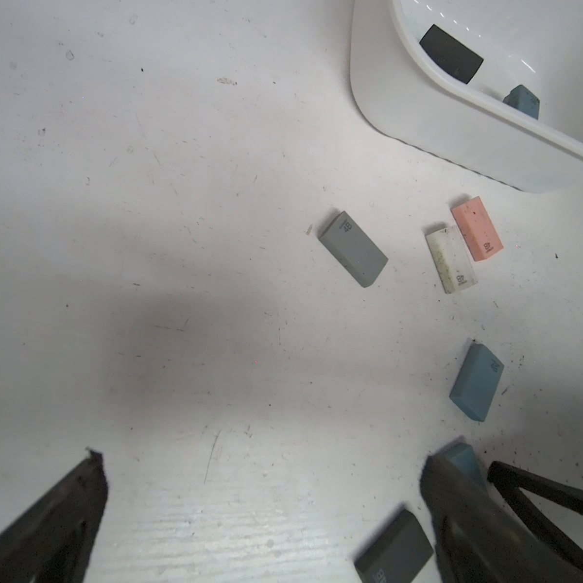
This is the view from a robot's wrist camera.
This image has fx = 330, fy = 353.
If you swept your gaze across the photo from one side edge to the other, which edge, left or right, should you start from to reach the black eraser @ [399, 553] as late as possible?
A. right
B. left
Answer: B
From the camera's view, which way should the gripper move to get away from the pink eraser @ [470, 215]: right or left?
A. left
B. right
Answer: A
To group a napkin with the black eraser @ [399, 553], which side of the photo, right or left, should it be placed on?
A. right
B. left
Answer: A
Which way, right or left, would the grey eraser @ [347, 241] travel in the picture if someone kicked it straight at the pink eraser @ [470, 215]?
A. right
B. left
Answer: A
